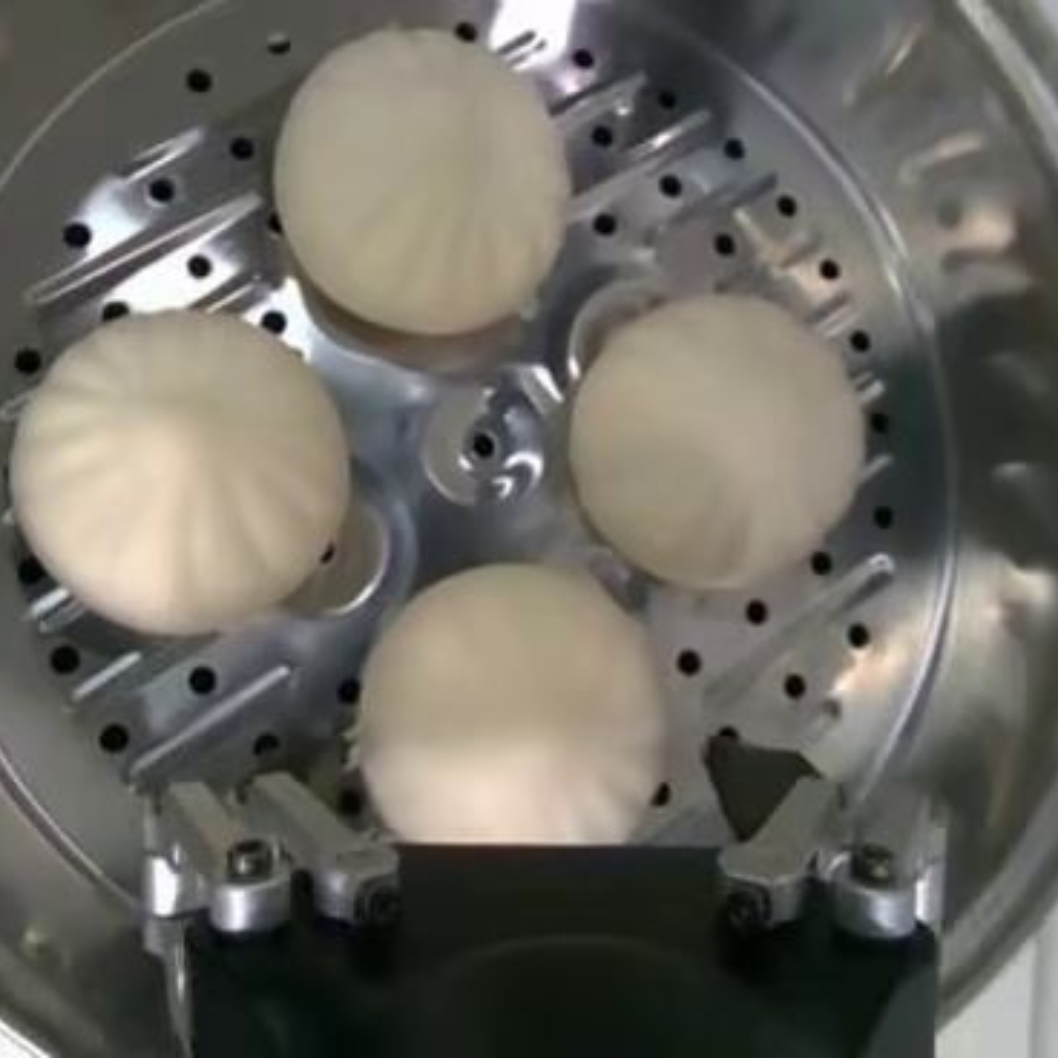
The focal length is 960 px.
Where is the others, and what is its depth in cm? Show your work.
Pixel: (179, 475)
Opposite edges: (49, 368), (312, 573)
Span in the image = √((312 − 49)² + (573 − 368)²) = 333 px
Physical span ≈ 7.3 cm
Distance from the camera = focal length × physical span ÷ span in the image = 960 × 7.3 ÷ 333 = 21.0 cm
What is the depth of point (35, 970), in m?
0.17
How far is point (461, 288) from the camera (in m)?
0.24
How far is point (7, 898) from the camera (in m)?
0.20
